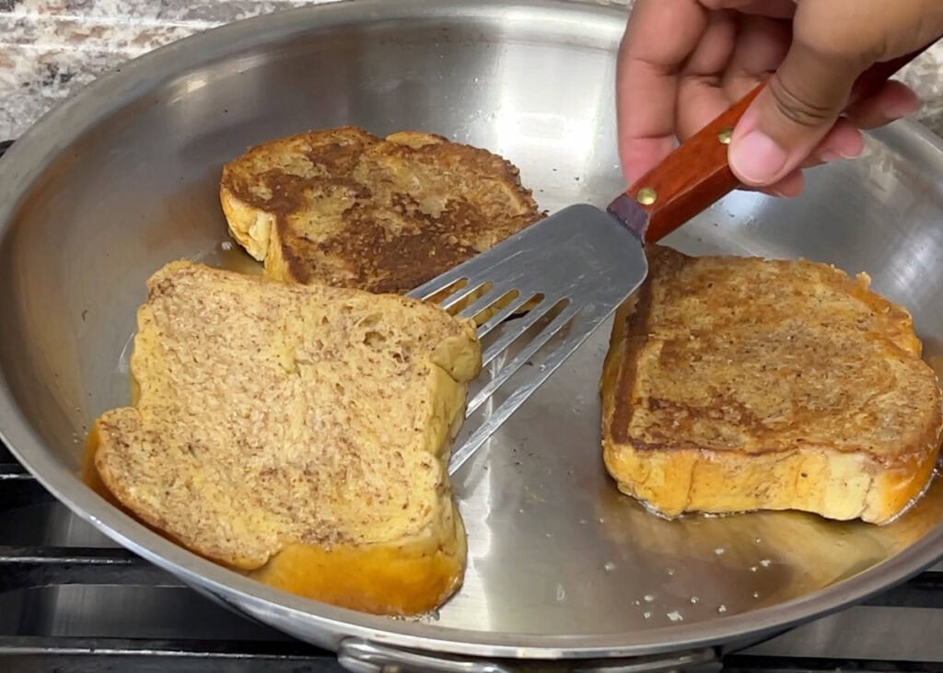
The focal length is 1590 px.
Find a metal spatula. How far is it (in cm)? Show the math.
Location: (580, 269)
Edge pixels: (452, 458), (915, 53)
Span in the image = sqrt((915 - 452)^2 + (458 - 53)^2) = 615 px
Real span ≈ 21.2 cm
Distance from the camera = focal length * real span / span in the image = 1590 * 21.2 / 615 = 54.8 cm
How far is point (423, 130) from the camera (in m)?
0.66
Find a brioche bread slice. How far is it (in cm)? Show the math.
Location: (297, 435)
Edge pixels: (135, 347), (464, 530)
Span in the image = sqrt((464 - 135)^2 + (530 - 347)^2) = 376 px
Real span ≈ 11.9 cm
Distance from the camera = focal length * real span / span in the image = 1590 * 11.9 / 376 = 50.3 cm
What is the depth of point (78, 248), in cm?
56.7
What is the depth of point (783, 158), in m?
0.52
